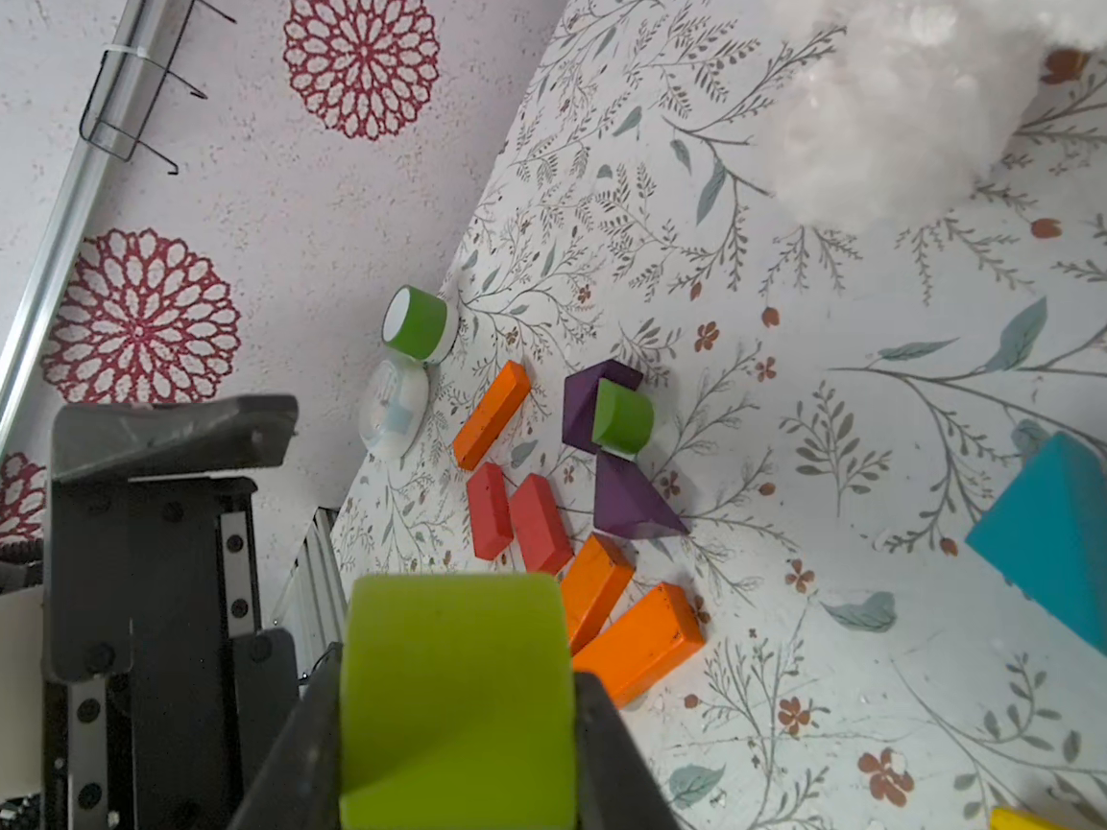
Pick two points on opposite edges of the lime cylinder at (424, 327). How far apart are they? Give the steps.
True span ≈ 7.1 cm
Edge pixels: (386, 313), (454, 338)
Span in pixels = √((454 - 386)² + (338 - 313)²) = 72 px
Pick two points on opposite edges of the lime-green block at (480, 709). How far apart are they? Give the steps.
True span ≈ 3.0 cm
Edge pixels: (340, 711), (573, 709)
Span in pixels = √((573 - 340)² + (711 - 709)²) = 233 px
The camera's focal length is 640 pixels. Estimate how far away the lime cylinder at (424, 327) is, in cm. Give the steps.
Depth = focal length · true span / span in pixels = 640 · 7.1 / 72 = 63.1 cm
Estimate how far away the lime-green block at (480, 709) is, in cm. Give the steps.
Depth = focal length · true span / span in pixels = 640 · 3.0 / 233 = 8.2 cm
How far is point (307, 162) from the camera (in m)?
0.71
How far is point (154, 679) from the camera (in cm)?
16.6
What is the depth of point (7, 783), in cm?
15.2
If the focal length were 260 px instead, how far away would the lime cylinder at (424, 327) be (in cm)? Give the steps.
Depth = focal length · true span / span in pixels = 260 · 7.1 / 72 = 25.6 cm
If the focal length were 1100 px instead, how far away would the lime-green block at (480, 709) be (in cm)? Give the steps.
Depth = focal length · true span / span in pixels = 1100 · 3.0 / 233 = 14.2 cm
